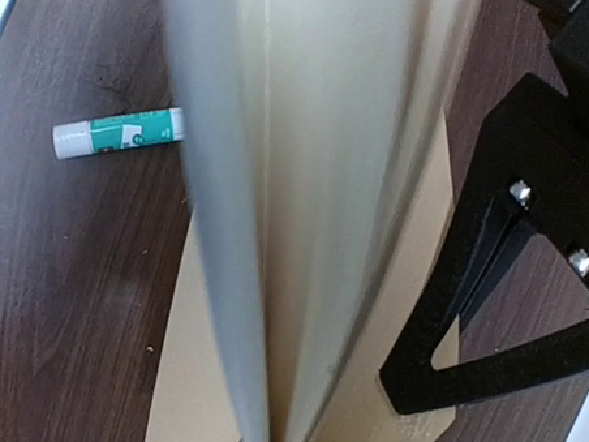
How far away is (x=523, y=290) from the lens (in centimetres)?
38.2

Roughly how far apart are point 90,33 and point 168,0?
0.05 m

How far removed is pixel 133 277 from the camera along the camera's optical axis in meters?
0.26

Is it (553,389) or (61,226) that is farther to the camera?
(553,389)

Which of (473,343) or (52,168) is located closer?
(52,168)

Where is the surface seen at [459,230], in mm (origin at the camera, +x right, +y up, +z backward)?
(40, -2, -103)

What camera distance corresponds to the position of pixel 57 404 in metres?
0.25

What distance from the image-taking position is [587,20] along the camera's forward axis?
0.188ft

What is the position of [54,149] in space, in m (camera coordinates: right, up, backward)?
(-0.143, 0.042, -0.235)

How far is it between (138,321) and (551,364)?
0.805ft

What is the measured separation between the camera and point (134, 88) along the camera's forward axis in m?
0.25

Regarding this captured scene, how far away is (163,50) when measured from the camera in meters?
0.25

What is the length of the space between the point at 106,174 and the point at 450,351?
21.5cm

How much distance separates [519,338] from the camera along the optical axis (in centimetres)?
39.1

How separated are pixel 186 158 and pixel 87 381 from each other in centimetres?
16.3

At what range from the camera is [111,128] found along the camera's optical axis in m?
0.23

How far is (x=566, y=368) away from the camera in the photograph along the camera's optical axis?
7.5 centimetres

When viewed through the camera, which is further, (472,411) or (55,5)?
(472,411)

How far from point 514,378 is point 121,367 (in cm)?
25.1

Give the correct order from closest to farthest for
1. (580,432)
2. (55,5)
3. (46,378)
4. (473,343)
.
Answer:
(55,5)
(46,378)
(473,343)
(580,432)

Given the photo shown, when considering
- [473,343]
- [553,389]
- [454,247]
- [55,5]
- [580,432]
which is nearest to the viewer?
[454,247]

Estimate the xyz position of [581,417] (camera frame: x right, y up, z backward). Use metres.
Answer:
(0.396, -0.267, -0.477)
